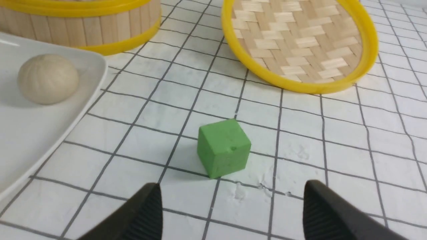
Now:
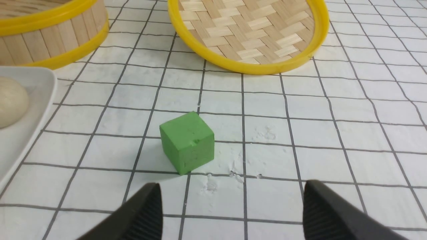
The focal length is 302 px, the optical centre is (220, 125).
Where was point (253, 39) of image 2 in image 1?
[298, 56]
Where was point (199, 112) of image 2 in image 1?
[236, 120]
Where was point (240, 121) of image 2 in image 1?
[275, 135]
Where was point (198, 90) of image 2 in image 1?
[237, 98]
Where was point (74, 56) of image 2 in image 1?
[124, 47]
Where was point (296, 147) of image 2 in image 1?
[328, 171]
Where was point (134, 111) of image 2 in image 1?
[174, 108]
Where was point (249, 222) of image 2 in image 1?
[272, 238]
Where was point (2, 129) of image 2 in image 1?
[50, 105]
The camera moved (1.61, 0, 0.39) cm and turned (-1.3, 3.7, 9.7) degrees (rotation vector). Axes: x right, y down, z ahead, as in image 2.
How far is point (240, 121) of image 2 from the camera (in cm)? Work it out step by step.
Same point in image 1: (275, 135)
Lens distortion: small
With the camera's turn undone = (275, 135) rotated by (1.3, -3.7, -9.7) degrees = (255, 120)
Shift in x = 255 - 240 = 15 px
Pixels from centre = 255 - 220 = 35 px
Depth = (focal length × move right - pixels from centre × move ahead) / shift = (302 × 1.61 - 35 × 0.39) / 15 = (486.22 - 13.65) / 15 = 472.57 / 15 = 31.5 cm
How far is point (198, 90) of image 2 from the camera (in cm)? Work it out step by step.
Same point in image 1: (237, 98)
Lens distortion: small
With the camera's turn undone = (237, 98) rotated by (1.3, -3.7, -9.7) degrees = (212, 90)
Shift in x = 212 - 198 = 14 px
Pixels from centre = 212 - 220 = -8 px
Depth = (focal length × move right - pixels from centre × move ahead) / shift = (302 × 1.61 - (-8) × 0.39) / 14 = (486.22 - (-3.12)) / 14 = 489.34 / 14 = 35.0 cm
